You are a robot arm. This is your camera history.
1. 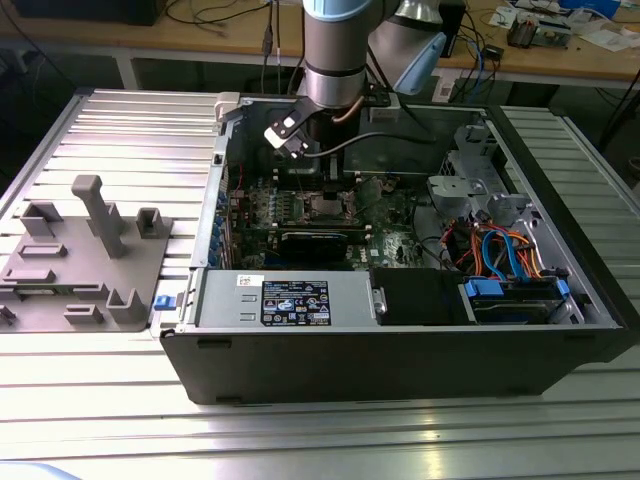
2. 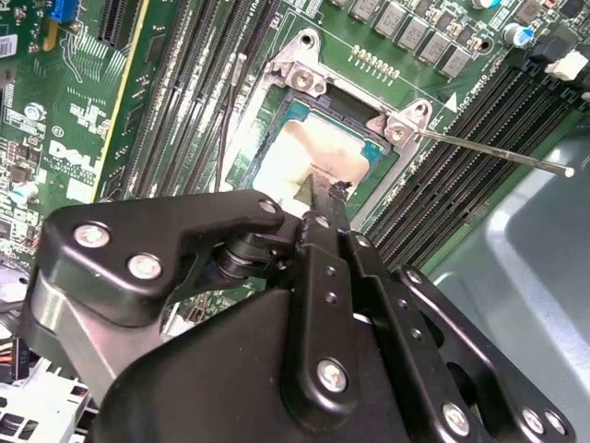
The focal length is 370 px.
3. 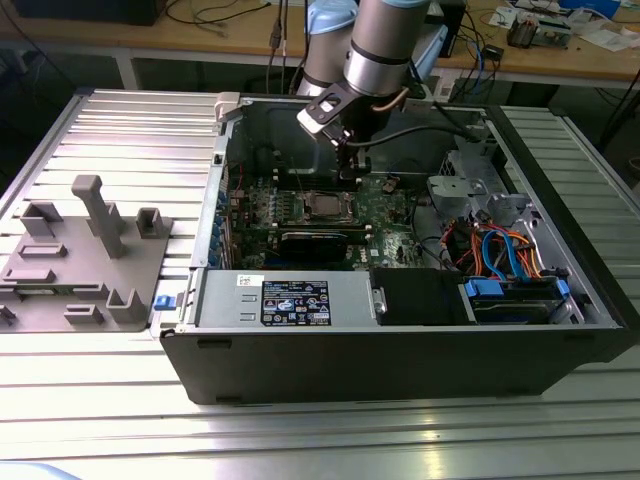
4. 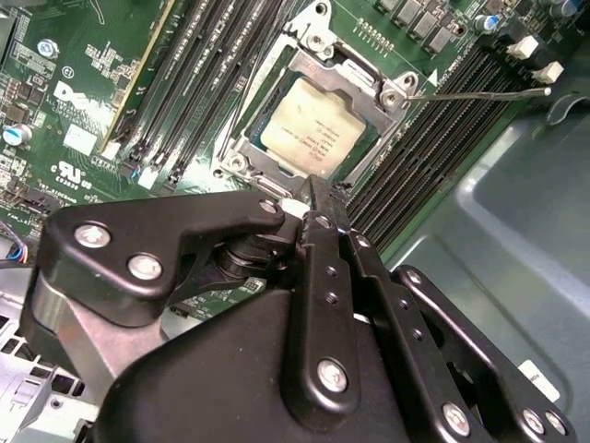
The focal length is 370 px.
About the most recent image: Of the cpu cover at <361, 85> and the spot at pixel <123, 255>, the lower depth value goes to the spot at pixel <123, 255>.
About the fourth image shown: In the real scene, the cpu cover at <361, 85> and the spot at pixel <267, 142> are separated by 5.3 centimetres, point to point.
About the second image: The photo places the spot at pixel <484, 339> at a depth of 10.4 centimetres.
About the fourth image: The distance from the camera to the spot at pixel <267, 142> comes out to 18.4 centimetres.
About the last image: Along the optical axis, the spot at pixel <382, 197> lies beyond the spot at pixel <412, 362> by 13.6 centimetres.
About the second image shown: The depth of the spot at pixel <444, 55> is 14.1 centimetres.
